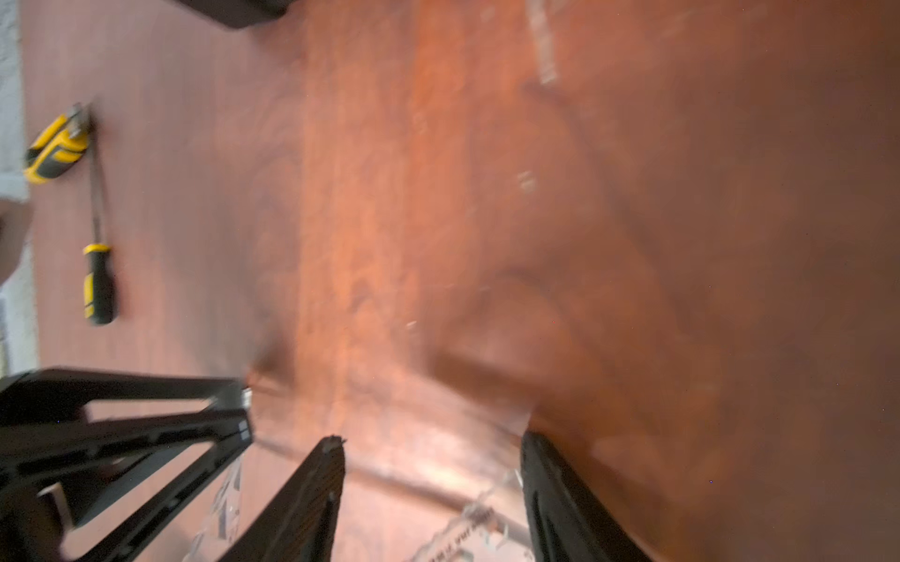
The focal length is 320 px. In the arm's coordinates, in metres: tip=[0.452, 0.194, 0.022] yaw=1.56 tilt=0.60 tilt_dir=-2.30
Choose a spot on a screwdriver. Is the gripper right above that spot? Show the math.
Screwdriver: at (98, 279)
Spot straight below the gripper: (457, 435)
Gap right in the picture ~ -0.309 m
Gap up in the picture ~ 0.034 m
Picture right, in the arm's axes = (cos(yaw), sin(yaw)) = (cos(1.56), sin(1.56)) = (0.011, 1.000)
Picture up, in the arm's axes = (-sin(yaw), cos(yaw)) = (-1.000, 0.011)
Move = gap right * picture right + gap up * picture up = -0.309 * (0.011, 1.000) + 0.034 * (-1.000, 0.011) = (-0.037, -0.309) m
Target = tip + move = (0.452, 0.194) + (-0.037, -0.309) = (0.415, -0.115) m
Length of the move = sqrt((-0.037)**2 + (-0.309)**2) = 0.311 m
Lined up (within 0.02 m)? 0.311 >= 0.02, so no
